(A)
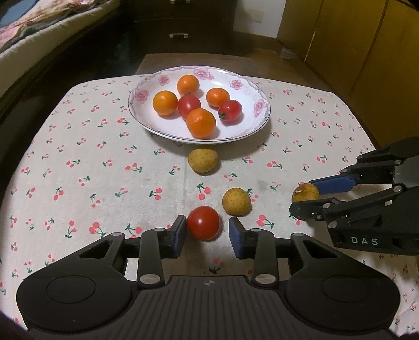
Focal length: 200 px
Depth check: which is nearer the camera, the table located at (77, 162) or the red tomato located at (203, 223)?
the red tomato
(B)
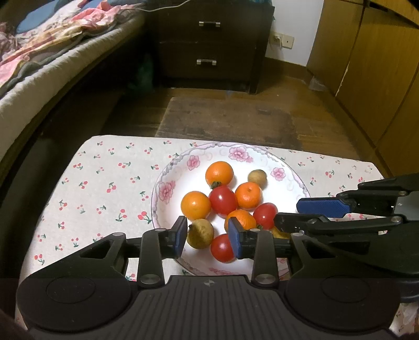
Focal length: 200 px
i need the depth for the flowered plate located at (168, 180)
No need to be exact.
23cm
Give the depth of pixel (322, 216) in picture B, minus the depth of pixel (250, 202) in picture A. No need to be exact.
-5cm
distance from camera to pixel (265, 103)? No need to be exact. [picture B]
91cm
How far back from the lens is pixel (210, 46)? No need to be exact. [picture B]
75cm
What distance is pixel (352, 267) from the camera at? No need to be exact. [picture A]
6cm
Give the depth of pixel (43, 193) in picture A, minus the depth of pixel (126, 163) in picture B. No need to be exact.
-11cm
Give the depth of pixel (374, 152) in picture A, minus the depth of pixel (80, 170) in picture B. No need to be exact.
-11cm
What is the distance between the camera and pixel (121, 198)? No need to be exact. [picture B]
23cm
